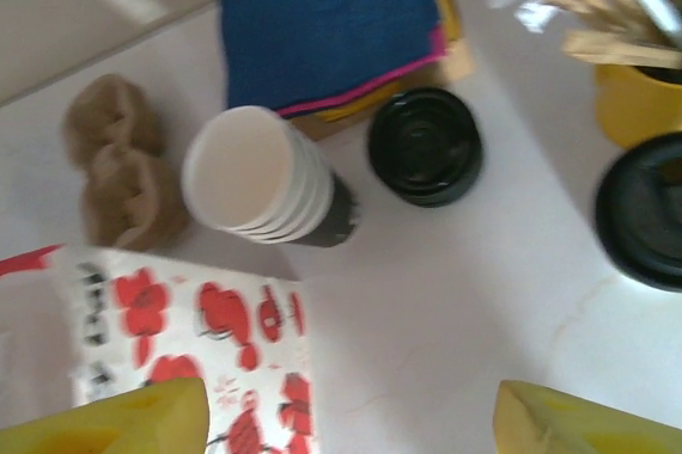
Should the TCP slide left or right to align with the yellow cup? right
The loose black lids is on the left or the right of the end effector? right
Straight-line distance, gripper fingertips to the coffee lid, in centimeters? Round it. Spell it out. twenty-three centimetres
